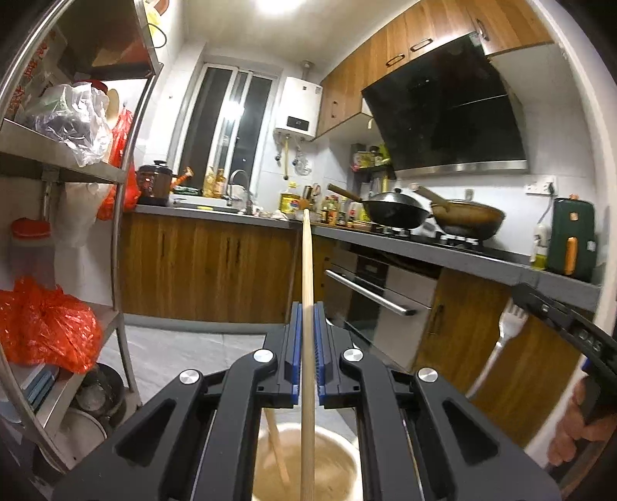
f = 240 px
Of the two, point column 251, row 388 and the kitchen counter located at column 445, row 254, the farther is the kitchen counter located at column 445, row 254.
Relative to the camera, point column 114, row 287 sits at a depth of 55.6 cm.
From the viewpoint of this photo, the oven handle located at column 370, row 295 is 73.5 cm away.
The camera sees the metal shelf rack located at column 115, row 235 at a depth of 53.8 cm.
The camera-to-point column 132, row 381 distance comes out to 60.3 cm.
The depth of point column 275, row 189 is 195.8 cm.
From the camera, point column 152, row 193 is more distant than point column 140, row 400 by 61.2 cm.
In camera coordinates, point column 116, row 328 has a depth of 56.9 cm.
